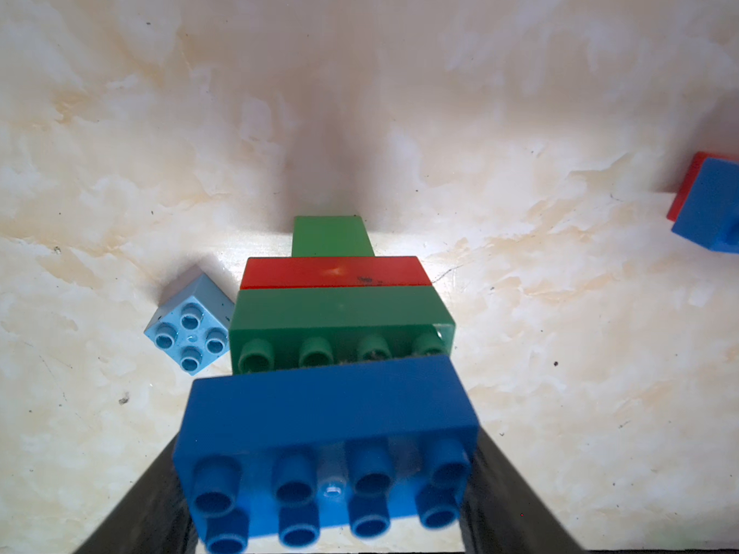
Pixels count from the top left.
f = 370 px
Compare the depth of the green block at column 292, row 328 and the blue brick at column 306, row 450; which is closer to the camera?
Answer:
the blue brick
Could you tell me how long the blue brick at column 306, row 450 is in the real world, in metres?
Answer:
0.06 m
